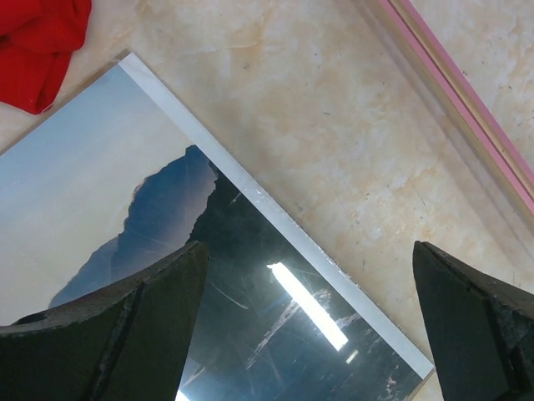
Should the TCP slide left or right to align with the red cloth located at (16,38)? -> It's left for the red cloth located at (16,38).
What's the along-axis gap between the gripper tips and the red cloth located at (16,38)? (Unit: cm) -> Approx. 16.0 cm.
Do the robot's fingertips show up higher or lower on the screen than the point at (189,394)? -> The robot's fingertips are higher in the photo.
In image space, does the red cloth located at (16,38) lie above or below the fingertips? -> In the picture, the red cloth located at (16,38) is above the fingertips.
